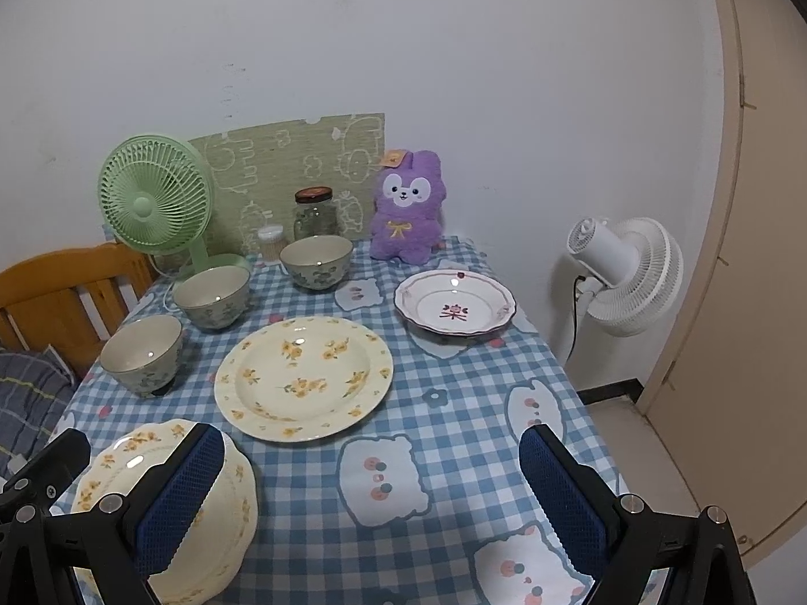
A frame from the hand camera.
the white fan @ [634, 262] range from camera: 23.7 inches
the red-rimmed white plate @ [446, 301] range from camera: 21.2 inches
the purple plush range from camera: 24.2 inches
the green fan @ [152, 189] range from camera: 17.0 inches
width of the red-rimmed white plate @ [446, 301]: 6.9 inches
